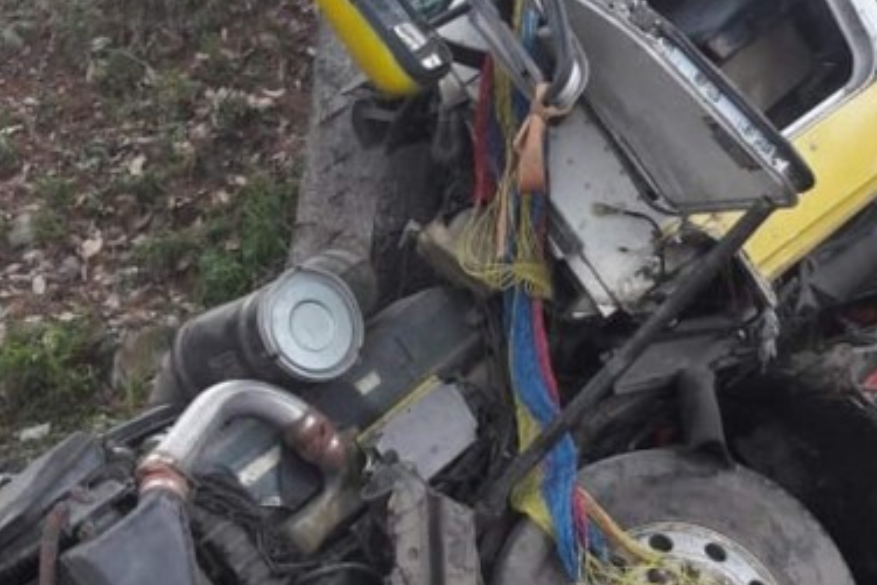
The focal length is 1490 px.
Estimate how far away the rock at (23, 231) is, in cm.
710.5
